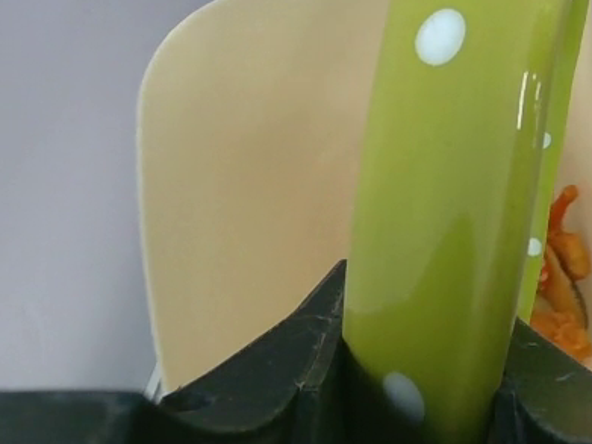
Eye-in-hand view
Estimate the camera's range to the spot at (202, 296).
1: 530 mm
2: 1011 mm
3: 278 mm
3
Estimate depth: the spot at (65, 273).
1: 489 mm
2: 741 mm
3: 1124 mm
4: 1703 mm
1
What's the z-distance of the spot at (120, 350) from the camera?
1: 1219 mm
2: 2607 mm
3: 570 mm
3
